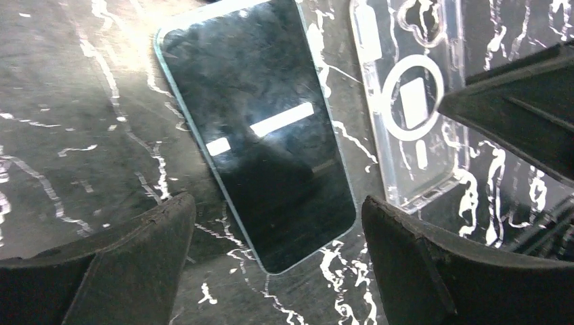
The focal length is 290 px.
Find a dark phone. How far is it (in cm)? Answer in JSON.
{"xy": [233, 53], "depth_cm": 14.3}
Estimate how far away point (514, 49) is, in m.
0.231
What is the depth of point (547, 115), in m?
0.141
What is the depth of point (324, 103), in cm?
17.0
